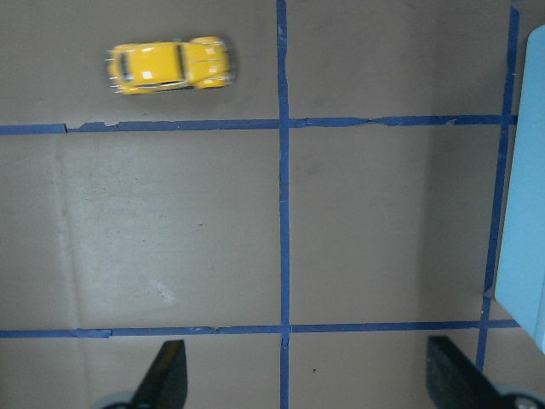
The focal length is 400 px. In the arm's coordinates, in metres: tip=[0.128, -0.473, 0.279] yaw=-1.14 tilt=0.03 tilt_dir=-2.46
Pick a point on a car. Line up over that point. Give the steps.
Car: pixel (197, 63)
Spot straight below the gripper: (283, 220)
Gap right in the picture: about -0.082 m
Gap up in the picture: about 0.163 m
Picture right, in the arm's axes = (cos(yaw), sin(yaw)) = (cos(-1.14), sin(-1.14)) = (0.418, -0.909)
Picture up, in the arm's axes = (-sin(yaw), cos(yaw)) = (0.909, 0.418)
Move = gap right * picture right + gap up * picture up = -0.082 * (0.418, -0.909) + 0.163 * (0.909, 0.418) = (0.114, 0.143) m
Goal = tip + move = (0.128, -0.473) + (0.114, 0.143) = (0.242, -0.330) m
Length of the move = sqrt(0.114^2 + 0.143^2) = 0.183 m
Lined up before the move (within 0.02 m)? 0.183 >= 0.02, so no
